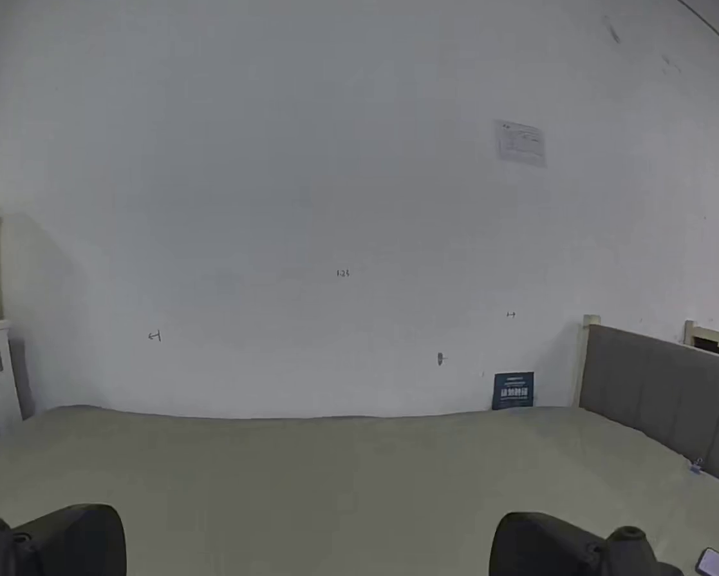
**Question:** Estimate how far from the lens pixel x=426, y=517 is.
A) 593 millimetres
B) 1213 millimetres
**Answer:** A

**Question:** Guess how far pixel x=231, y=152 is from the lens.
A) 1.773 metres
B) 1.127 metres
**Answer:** B

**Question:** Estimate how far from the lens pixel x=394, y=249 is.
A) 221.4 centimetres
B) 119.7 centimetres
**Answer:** B

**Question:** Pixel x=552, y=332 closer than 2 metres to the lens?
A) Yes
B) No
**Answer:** A

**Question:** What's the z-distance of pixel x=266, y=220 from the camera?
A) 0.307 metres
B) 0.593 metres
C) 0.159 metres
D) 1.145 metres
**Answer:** D

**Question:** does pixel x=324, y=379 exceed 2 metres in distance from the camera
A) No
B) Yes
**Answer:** A

